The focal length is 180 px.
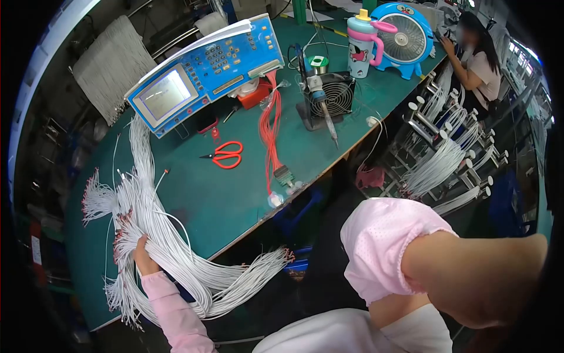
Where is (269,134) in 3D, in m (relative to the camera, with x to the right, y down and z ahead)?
(-0.037, -0.088, 0.453)

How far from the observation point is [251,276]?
43.6 cm

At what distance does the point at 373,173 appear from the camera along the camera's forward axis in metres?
1.08

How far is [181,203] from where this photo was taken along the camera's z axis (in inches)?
16.67

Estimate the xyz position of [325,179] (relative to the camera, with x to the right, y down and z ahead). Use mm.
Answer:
(208, 50, 910)

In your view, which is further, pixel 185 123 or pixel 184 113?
pixel 185 123

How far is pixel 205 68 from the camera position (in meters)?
0.37

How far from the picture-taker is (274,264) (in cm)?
52.0

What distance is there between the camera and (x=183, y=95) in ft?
1.27

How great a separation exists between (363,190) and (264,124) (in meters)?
0.96

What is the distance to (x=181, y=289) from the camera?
30.6cm

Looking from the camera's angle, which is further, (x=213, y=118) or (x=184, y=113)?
(x=213, y=118)

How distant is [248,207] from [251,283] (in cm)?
23.1

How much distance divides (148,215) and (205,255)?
0.20 meters

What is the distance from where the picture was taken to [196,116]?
51.3cm

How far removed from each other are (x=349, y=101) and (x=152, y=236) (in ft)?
2.03

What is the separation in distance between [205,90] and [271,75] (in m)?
0.17

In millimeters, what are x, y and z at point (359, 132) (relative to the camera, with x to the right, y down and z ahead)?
(200, -98, 443)

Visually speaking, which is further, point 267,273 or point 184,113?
point 267,273

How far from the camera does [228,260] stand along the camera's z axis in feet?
1.77

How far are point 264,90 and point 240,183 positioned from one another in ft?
0.88
